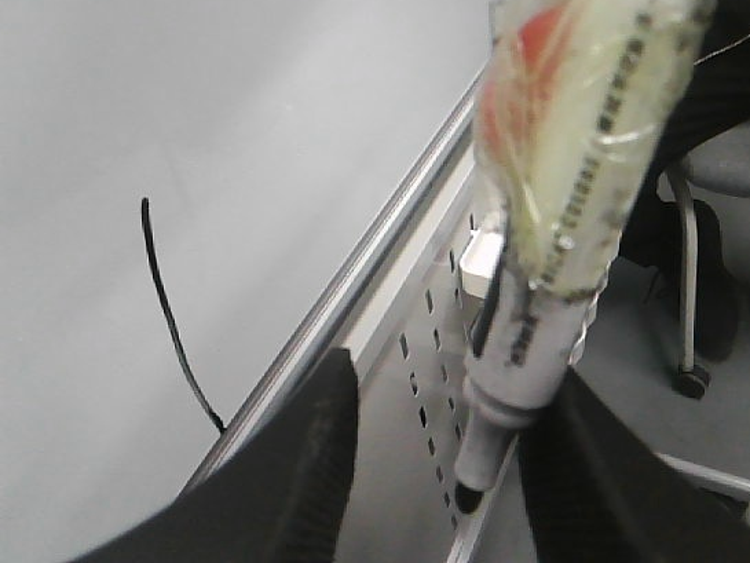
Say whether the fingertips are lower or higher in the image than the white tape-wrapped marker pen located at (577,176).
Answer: The fingertips are lower in the image.
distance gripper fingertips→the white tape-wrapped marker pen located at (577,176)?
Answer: The gap between the jaw tips and the white tape-wrapped marker pen located at (577,176) is about 5.3 centimetres.
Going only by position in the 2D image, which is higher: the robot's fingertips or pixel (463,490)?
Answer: The robot's fingertips are higher in the 2D image.
